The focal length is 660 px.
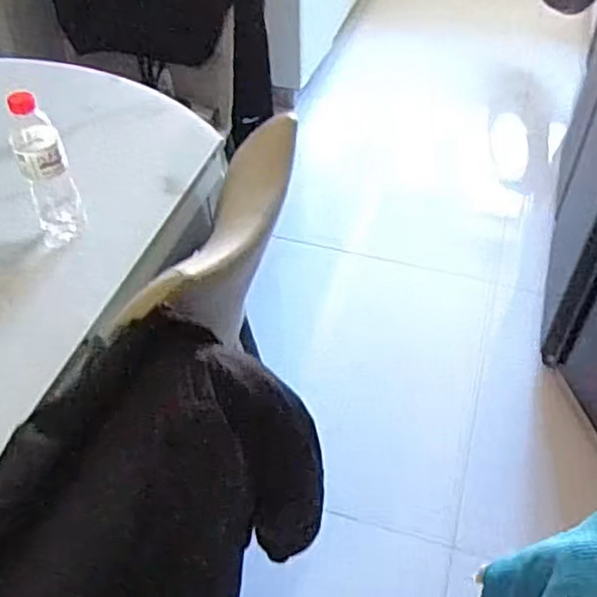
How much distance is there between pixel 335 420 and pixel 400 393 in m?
0.296

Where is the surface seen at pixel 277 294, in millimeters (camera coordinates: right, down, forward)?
(-73, -13, 2343)

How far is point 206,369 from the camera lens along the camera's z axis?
26.44 inches

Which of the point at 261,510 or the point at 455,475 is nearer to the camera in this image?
the point at 261,510

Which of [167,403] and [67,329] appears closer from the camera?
[167,403]

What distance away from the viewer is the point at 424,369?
2.778 m

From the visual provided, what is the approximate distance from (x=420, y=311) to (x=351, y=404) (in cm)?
48.3

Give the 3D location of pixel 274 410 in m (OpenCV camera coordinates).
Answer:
(-0.028, 0.136, 0.804)

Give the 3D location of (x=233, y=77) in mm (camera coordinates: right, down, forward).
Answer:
(-160, -544, 1631)

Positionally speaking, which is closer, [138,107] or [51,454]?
[51,454]

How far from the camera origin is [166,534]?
2.095ft

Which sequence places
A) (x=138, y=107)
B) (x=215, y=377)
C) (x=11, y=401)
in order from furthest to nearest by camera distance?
(x=138, y=107)
(x=11, y=401)
(x=215, y=377)

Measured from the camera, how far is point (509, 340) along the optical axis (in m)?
2.552

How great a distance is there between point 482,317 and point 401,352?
36.9cm

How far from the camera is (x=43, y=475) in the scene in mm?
605

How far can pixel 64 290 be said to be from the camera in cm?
96.0

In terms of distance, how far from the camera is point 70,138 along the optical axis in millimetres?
1050

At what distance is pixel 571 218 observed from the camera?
1.820 meters

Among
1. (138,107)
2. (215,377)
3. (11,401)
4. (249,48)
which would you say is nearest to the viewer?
(215,377)

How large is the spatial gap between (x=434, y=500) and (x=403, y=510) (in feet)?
0.450

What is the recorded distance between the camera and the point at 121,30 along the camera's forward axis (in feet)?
5.524

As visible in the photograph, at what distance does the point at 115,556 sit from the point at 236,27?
1.305m

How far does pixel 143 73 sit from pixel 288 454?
47.65 inches
